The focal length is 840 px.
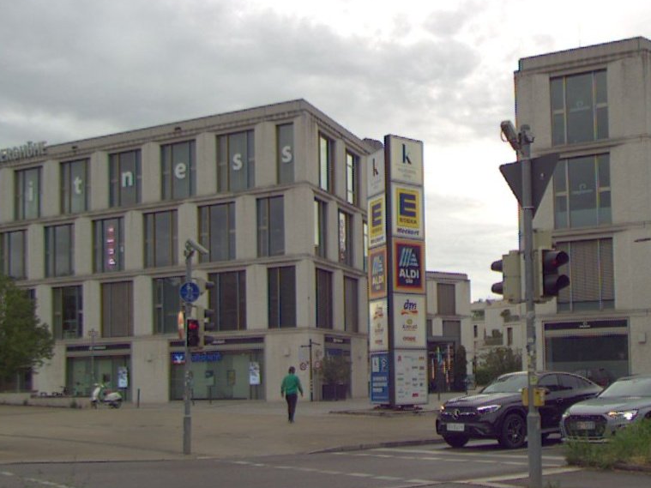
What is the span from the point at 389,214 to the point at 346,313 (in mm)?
23863

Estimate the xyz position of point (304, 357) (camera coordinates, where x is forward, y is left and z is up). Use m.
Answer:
(46.58, 1.18, -6.03)

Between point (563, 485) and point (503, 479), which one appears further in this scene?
point (503, 479)

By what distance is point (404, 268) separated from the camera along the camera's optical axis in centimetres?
3056

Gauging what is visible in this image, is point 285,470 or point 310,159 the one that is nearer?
point 285,470

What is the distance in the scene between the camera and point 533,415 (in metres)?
9.85

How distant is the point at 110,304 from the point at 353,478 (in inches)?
1824

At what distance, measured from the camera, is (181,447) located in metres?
16.4

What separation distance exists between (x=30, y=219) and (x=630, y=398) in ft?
165

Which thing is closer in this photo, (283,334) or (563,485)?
(563,485)

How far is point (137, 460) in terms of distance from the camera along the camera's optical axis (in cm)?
1305

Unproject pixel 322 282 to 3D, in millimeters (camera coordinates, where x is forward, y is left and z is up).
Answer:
(50560, 158, -2253)

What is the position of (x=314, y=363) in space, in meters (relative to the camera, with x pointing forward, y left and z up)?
(45.98, 0.59, -6.28)

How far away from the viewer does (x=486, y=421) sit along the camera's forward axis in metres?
17.1

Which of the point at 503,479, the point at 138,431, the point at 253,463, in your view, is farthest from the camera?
the point at 138,431

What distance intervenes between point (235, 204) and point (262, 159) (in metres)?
3.06

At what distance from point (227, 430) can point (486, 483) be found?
11.4m

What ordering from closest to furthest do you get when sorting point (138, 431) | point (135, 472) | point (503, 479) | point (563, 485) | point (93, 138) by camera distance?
point (563, 485)
point (503, 479)
point (135, 472)
point (138, 431)
point (93, 138)

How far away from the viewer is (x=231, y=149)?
168 feet

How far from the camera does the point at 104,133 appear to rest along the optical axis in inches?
2207

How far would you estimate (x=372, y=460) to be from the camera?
12.7m

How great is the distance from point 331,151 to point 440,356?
23534 millimetres

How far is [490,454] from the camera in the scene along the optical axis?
13.0m
